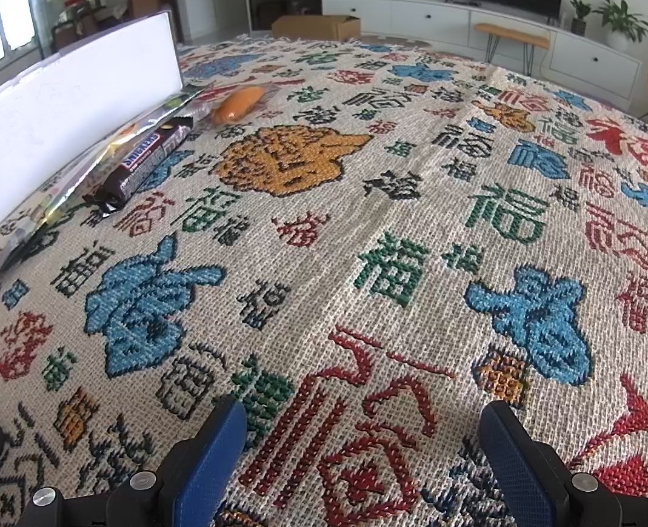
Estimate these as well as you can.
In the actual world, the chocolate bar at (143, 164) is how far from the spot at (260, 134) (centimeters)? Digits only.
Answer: 8.5
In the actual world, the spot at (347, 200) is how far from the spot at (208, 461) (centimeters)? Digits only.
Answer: 14.8
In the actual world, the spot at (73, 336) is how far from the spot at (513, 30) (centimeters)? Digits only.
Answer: 270.8
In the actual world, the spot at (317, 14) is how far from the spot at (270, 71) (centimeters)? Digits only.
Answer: 290.6
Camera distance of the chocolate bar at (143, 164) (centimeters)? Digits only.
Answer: 23.3
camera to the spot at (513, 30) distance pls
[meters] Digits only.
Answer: 1.886
